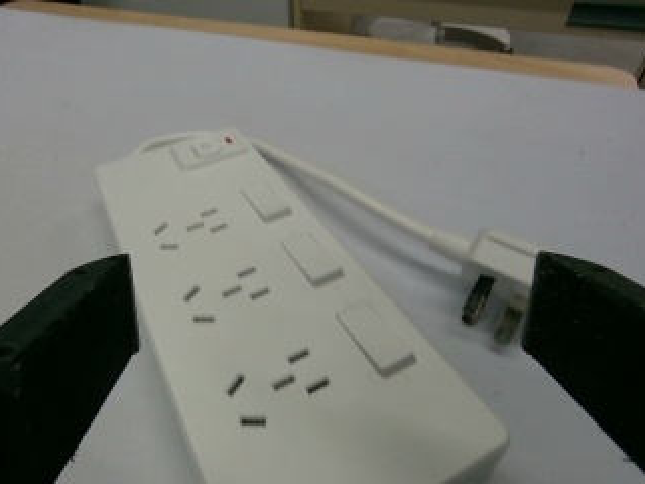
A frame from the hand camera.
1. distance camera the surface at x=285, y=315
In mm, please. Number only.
158
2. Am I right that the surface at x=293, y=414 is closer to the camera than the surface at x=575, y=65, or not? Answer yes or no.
yes
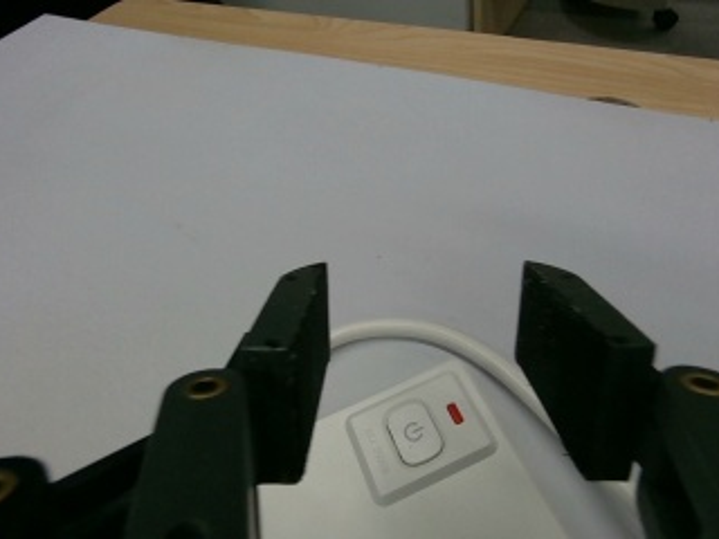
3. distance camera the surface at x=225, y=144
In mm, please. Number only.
302
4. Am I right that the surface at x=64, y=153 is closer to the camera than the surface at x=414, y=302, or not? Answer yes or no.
no
